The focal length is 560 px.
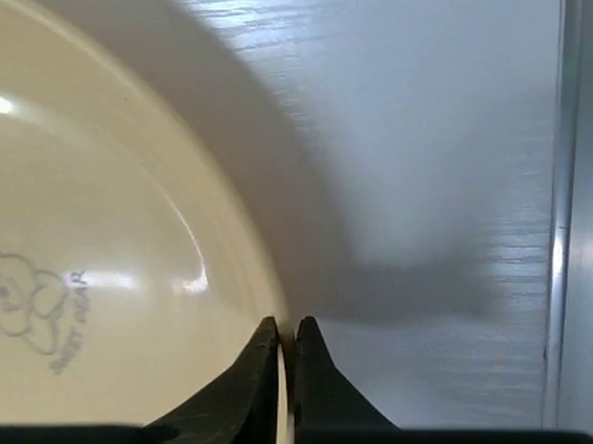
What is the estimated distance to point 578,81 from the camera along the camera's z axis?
111mm

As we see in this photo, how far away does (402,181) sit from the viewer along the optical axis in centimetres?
12.5

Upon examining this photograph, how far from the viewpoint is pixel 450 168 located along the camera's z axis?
4.74 inches

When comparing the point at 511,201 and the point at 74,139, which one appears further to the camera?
the point at 74,139

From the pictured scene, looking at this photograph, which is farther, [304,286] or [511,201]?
[304,286]

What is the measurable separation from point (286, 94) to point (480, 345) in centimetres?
7.6

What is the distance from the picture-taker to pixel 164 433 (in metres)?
0.072

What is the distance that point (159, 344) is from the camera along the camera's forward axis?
162 millimetres

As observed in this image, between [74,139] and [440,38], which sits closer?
[440,38]

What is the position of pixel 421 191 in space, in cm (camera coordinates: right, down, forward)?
(2.8, -0.7, 12.4)

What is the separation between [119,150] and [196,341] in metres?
0.056

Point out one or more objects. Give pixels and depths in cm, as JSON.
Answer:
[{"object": "metal strip", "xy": [585, 208], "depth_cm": 11.9}]

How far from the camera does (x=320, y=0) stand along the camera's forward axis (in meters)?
0.115

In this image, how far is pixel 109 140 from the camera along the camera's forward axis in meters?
0.144

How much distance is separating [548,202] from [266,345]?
69 mm

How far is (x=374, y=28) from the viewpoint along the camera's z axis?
114mm

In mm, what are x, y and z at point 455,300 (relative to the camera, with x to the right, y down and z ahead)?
(38, 19, 132)
